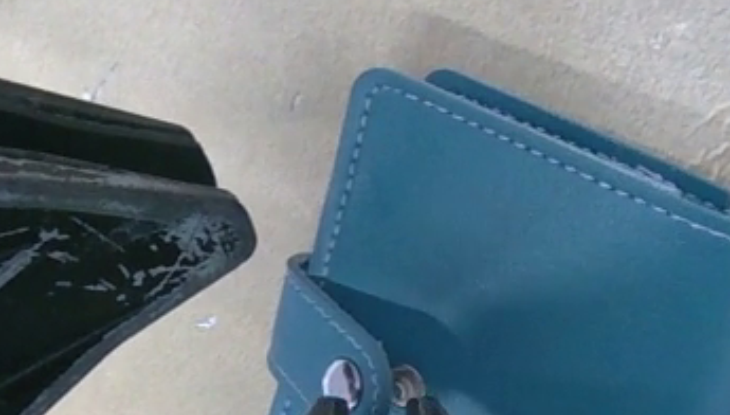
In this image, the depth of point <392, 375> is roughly 16 cm.
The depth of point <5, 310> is 13 cm.
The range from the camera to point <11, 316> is 13 cm.
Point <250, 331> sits 21 cm from the camera.
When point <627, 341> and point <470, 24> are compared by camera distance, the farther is point <470, 24>.
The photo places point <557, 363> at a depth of 15 cm.
